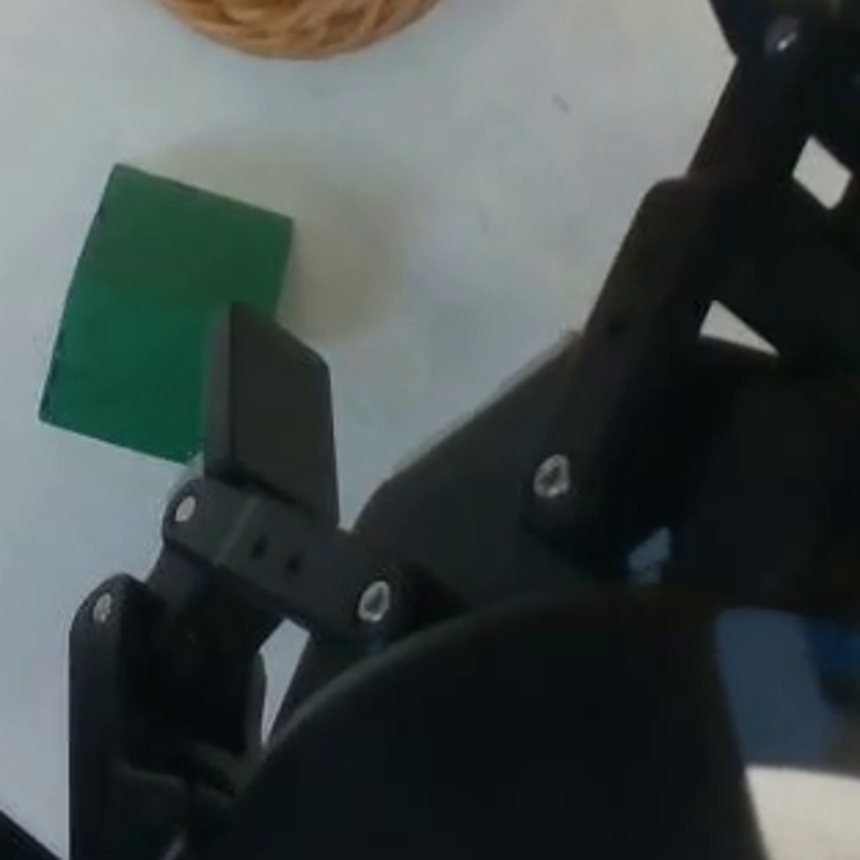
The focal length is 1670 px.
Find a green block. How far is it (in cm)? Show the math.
Location: (175, 249)
Edge pixels: (126, 448), (205, 193)
Size in pixels = sqrt((205 - 126)^2 + (448 - 193)^2) = 267 px
Physical size ≈ 6.8 cm
Distance from the camera = focal length * physical size / size in pixels = 1670 * 6.8 / 267 = 42.5 cm
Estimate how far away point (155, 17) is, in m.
0.402
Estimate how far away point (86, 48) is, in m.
0.410
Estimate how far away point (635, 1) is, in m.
0.380
